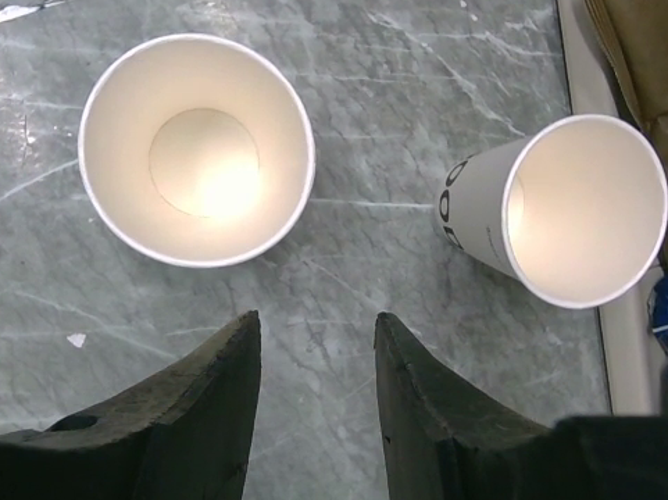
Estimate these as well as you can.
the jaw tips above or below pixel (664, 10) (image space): Below.
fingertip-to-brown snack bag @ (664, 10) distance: 286 mm.
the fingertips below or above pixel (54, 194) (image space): Below.
